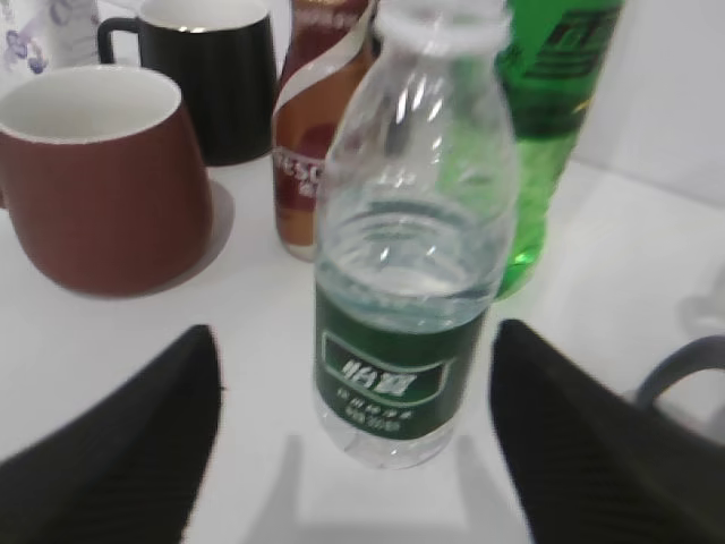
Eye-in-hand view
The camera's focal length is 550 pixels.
Q1. How far is pixel x=93, y=155 from me, looking through this camera? Answer in cm.
A1. 21.9 cm

Q2. Tell me the distance from the viewpoint to pixel x=648, y=74. Answer in cm.
A2. 35.4 cm

Q3. Tell me whether pixel x=419, y=178 is closer to the camera than pixel x=297, y=234. Reply YES or NO.
A3. YES

Q4. How far would I have to move to get from pixel x=346, y=183 to pixel x=93, y=155 in a straight line? Answer in cm.
A4. 13.3 cm

Q5. Which is farther from the spot the photo was taken from, pixel x=346, y=183 or pixel x=348, y=60?
A5. Pixel x=348, y=60

Q6. How far away from the viewer does pixel x=363, y=285 sit? Answer in cm.
A6. 13.5 cm

